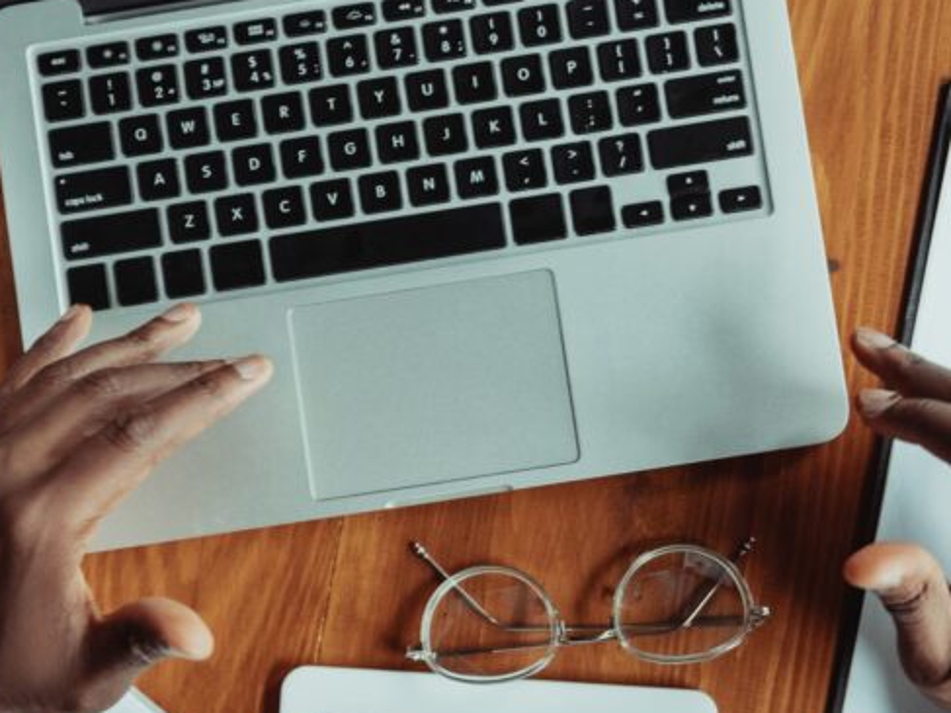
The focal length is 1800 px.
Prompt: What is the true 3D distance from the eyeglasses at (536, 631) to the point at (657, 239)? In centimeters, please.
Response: 15.9 cm

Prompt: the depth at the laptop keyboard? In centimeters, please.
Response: 69.0 cm

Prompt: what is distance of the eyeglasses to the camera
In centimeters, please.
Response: 70.5 cm

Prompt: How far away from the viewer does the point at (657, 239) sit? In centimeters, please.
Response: 68.3 cm

